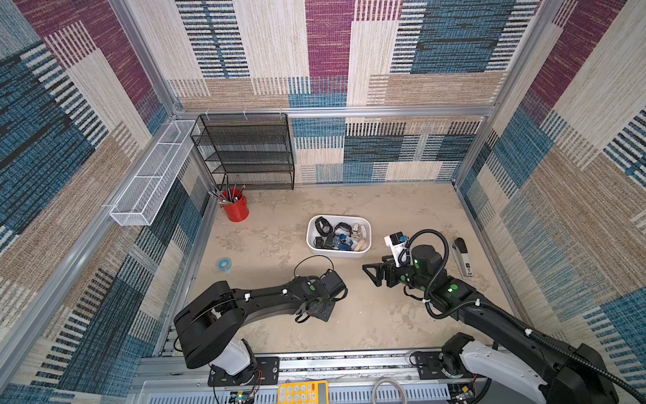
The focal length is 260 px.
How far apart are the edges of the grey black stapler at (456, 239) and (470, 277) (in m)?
0.14
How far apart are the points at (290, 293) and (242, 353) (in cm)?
19.5
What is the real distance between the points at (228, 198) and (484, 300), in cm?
94.6
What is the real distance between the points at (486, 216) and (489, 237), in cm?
8.8
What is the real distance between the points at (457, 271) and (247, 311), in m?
0.80
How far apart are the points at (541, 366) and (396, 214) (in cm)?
73.4
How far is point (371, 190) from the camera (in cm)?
122.6
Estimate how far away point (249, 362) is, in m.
0.63
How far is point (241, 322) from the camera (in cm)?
44.0
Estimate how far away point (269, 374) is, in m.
0.74
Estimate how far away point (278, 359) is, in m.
0.77
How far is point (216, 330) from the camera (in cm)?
43.5
